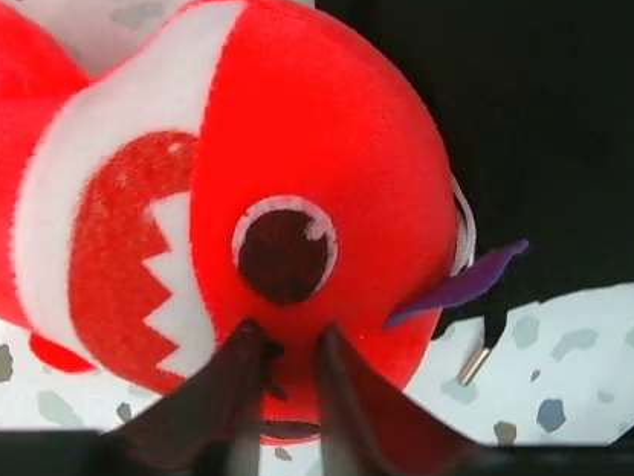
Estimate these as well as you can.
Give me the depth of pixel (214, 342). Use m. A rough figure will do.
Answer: Depth: 0.14 m.
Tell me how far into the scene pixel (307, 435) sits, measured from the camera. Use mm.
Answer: I'd estimate 154 mm.
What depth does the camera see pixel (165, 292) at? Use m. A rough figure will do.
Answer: I'd estimate 0.14 m.
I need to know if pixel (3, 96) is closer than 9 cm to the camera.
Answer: no
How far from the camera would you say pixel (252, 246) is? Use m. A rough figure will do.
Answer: About 0.13 m.
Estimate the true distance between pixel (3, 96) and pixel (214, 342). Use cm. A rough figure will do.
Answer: roughly 9 cm
